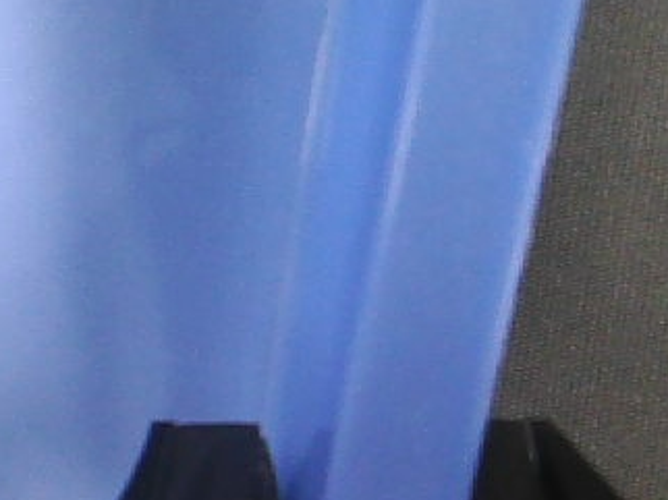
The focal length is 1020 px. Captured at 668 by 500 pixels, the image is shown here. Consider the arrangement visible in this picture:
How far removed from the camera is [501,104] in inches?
3.56

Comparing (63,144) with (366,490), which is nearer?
(366,490)

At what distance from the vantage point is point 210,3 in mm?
137

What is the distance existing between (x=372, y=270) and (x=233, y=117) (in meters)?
0.05

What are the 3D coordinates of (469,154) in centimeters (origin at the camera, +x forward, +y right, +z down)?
(9.1, 1.2, -0.9)

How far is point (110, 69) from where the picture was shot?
13.7 cm

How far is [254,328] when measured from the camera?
0.15m

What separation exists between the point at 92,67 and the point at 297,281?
4.0cm

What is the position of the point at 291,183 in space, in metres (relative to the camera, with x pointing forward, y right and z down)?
(0.143, -0.006, -0.009)

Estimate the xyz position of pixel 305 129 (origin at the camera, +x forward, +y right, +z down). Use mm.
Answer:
(141, -4, -17)

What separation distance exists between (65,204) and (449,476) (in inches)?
2.85

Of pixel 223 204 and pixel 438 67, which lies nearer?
pixel 438 67

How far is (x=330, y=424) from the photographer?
0.10 metres

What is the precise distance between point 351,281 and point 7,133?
0.176 feet

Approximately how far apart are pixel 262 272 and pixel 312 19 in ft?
0.12

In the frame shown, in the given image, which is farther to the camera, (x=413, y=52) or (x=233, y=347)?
(x=233, y=347)

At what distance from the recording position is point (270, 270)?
146 mm

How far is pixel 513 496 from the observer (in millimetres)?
94

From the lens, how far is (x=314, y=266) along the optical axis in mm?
142

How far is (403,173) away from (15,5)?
0.07 metres

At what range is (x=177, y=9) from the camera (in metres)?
0.14
